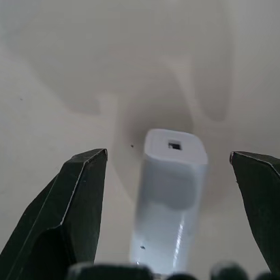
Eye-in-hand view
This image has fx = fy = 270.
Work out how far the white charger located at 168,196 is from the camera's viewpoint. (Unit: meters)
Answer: 0.10 m
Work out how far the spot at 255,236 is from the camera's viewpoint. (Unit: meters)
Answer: 0.09 m
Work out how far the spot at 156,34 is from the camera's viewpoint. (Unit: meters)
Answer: 0.11 m
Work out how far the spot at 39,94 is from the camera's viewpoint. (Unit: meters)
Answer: 0.12 m
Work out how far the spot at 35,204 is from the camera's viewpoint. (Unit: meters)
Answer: 0.07 m
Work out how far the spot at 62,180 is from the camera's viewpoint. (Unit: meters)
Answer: 0.07 m
